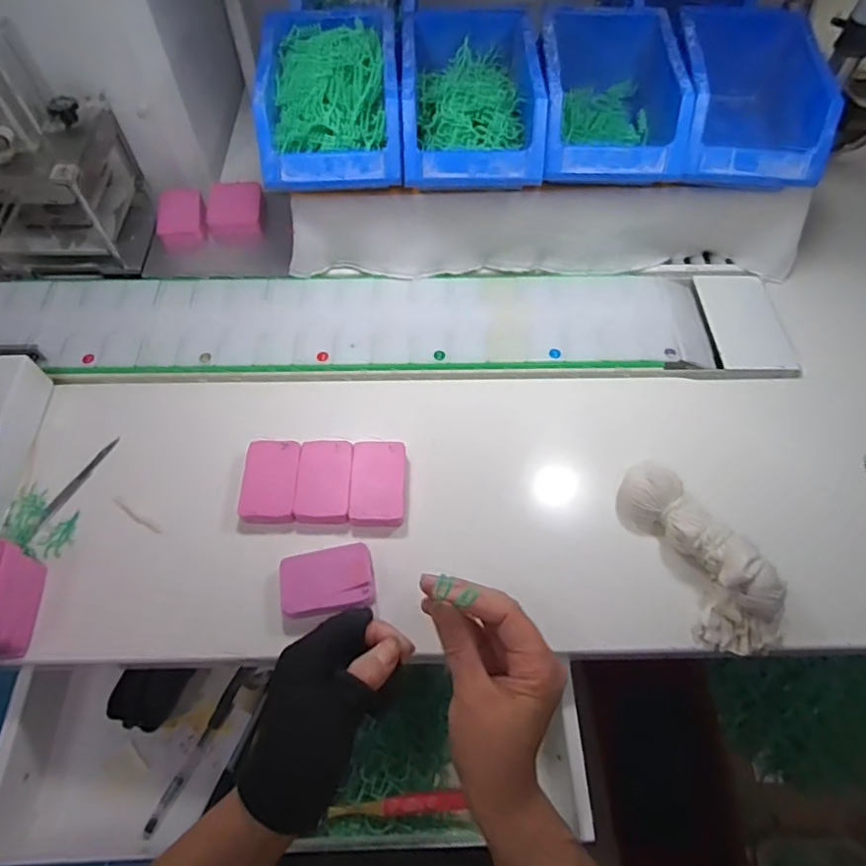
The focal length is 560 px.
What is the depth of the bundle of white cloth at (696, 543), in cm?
43.7
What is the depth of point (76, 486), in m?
0.485
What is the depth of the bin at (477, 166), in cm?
51.9
